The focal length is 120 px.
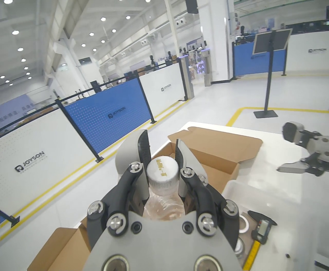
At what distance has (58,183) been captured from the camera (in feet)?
6.287

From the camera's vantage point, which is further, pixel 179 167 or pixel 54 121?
pixel 54 121

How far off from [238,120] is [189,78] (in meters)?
2.003

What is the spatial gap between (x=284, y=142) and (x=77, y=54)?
5894 millimetres

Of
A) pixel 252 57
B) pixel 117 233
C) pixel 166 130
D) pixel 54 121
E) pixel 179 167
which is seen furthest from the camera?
pixel 252 57

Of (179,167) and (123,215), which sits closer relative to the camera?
(123,215)

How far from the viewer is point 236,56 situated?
377.3 cm

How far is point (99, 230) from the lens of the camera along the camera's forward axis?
0.062m

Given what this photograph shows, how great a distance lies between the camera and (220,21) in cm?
325.2

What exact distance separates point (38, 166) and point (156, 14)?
588.6 cm

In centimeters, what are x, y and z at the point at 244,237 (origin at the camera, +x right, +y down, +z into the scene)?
(21.6, 25.1, 30.0)

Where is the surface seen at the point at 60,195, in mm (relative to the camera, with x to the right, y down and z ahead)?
(-1511, 803, 1741)

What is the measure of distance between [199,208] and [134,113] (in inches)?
106.25

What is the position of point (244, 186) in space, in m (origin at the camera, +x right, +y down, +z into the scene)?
(0.218, 0.120, 0.319)

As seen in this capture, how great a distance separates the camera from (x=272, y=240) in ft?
0.904

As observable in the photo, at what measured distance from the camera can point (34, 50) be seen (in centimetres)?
349.8

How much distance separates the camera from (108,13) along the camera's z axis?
3.784 metres

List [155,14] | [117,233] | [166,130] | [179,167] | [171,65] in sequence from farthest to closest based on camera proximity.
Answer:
[155,14]
[171,65]
[166,130]
[179,167]
[117,233]

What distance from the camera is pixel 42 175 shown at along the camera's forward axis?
1.733 m

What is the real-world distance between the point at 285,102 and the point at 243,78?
231.5cm

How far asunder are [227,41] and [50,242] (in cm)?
504.4

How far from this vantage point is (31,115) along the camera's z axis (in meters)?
1.586

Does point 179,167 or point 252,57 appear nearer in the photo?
point 179,167
